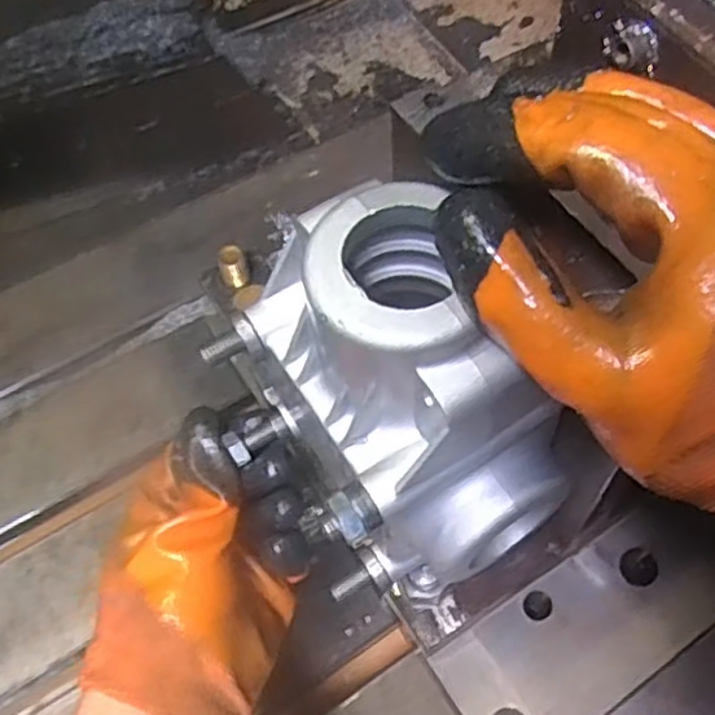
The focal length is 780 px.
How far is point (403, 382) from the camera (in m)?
0.235
